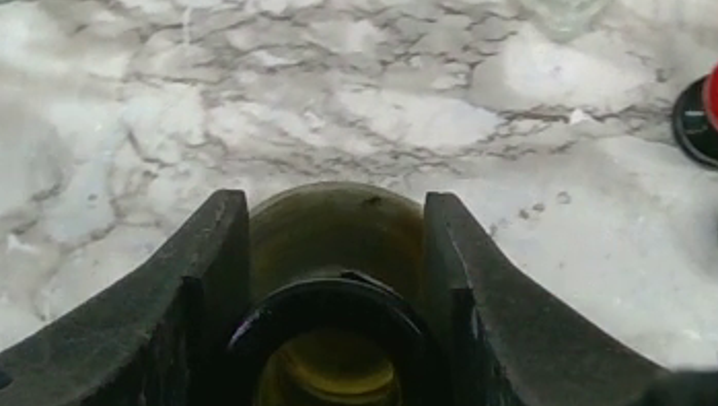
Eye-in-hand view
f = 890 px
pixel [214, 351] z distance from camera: 8.4 cm
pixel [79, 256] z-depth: 43.9 cm
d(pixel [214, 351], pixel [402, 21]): 35.1 cm
